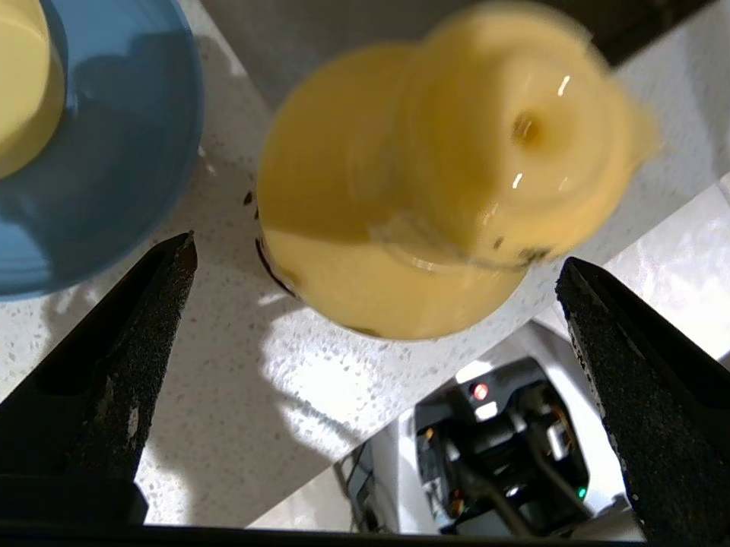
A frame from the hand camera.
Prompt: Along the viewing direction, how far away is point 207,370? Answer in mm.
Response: 272 millimetres from the camera.

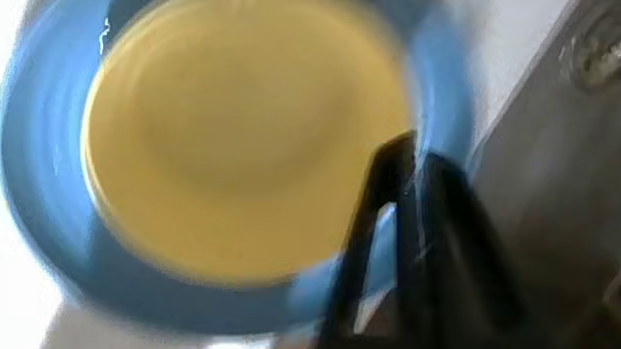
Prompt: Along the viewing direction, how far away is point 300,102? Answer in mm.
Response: 247 millimetres from the camera.

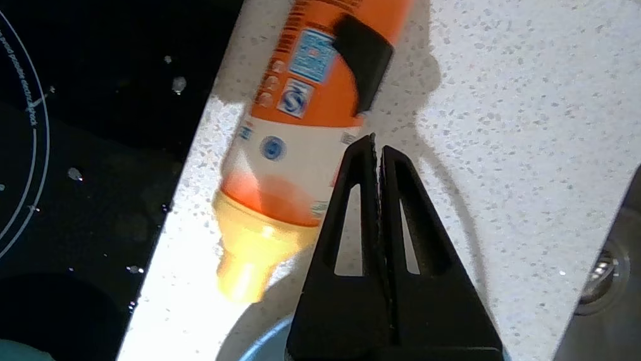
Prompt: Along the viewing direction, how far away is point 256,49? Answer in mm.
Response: 211 millimetres from the camera.

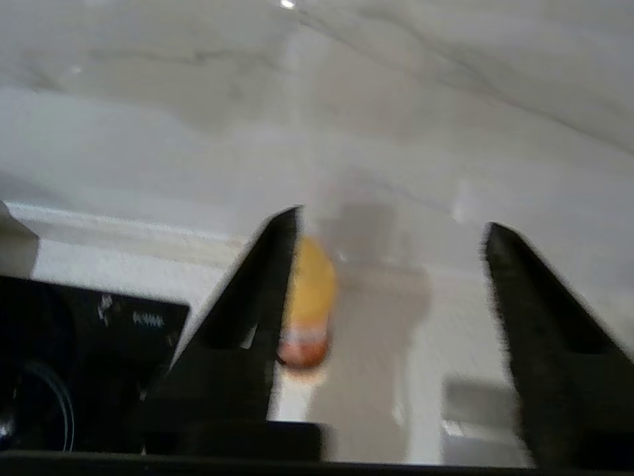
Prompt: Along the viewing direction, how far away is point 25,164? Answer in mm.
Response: 432 millimetres from the camera.

